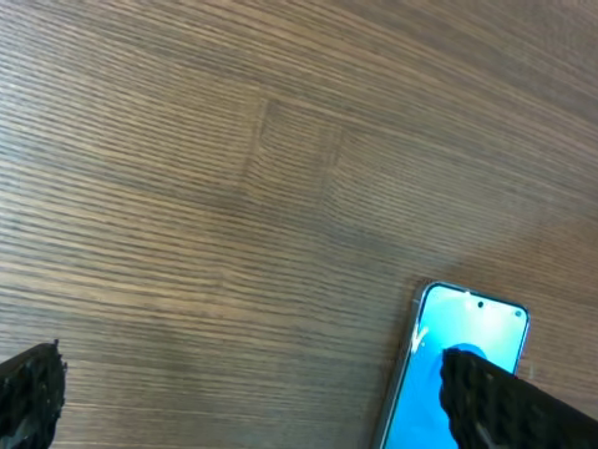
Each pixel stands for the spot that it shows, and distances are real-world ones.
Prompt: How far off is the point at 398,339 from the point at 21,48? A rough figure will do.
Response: Approximately 200 mm.

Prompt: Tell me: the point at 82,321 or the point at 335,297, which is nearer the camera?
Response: The point at 82,321.

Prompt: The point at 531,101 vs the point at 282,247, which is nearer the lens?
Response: The point at 282,247.

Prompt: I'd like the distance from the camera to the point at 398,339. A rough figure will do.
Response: Approximately 203 mm.

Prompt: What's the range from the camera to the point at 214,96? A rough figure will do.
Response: Approximately 161 mm.

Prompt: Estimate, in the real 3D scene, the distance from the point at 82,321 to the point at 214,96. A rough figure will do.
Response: Approximately 101 mm.

